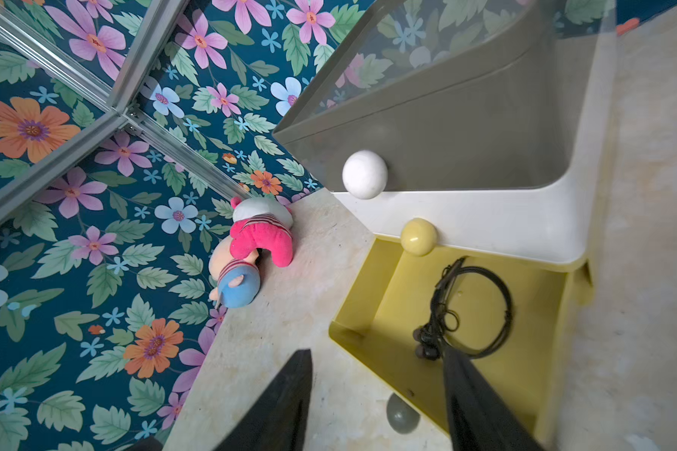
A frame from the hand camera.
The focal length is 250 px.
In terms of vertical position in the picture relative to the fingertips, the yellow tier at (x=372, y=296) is further up.
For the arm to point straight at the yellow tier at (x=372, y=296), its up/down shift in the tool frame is 0.13 m down.
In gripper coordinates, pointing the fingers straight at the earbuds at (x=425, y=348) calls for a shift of 0.05 m right and 0.13 m down.
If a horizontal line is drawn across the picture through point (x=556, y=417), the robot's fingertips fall above it.
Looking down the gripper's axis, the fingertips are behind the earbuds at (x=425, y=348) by 0.11 m.
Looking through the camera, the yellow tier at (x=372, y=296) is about 0.31 m away.
